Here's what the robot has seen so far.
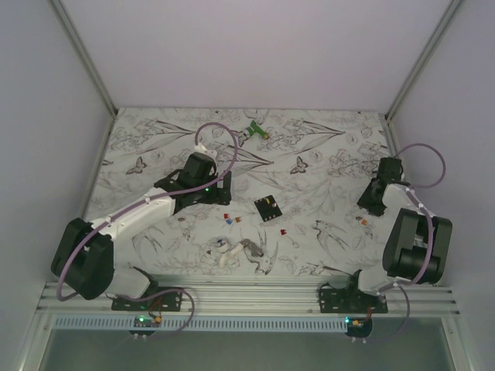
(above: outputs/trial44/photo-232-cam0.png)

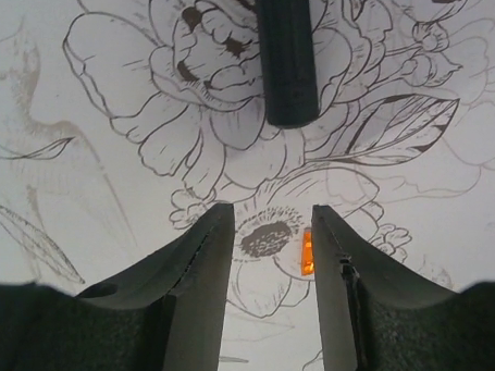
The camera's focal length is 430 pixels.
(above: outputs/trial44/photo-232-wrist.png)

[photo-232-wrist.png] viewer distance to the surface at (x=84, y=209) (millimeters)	183
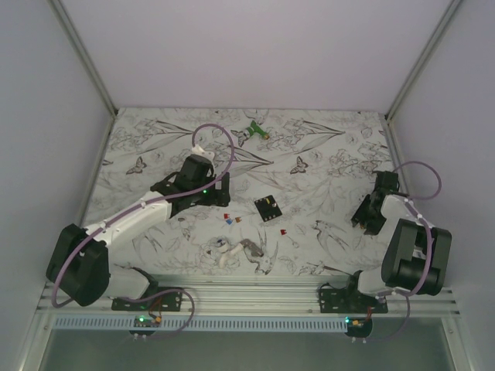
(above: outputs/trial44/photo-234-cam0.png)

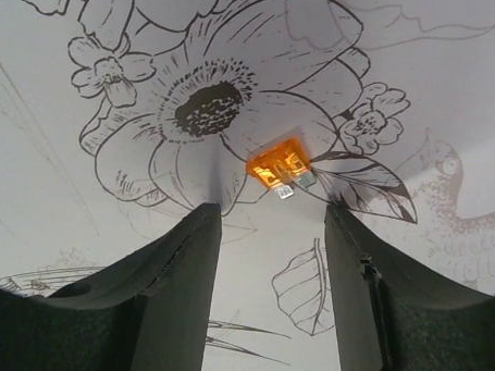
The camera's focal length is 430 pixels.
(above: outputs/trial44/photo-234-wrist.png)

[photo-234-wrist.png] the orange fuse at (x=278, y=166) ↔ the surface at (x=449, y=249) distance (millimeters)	75
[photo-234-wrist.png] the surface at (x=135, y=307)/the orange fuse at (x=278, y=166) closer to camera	surface at (x=135, y=307)
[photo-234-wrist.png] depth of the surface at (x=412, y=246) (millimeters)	157
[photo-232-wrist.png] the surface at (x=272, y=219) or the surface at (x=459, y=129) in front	surface at (x=459, y=129)
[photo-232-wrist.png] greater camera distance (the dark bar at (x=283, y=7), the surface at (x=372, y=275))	dark bar at (x=283, y=7)
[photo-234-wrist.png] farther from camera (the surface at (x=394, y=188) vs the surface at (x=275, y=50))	surface at (x=394, y=188)
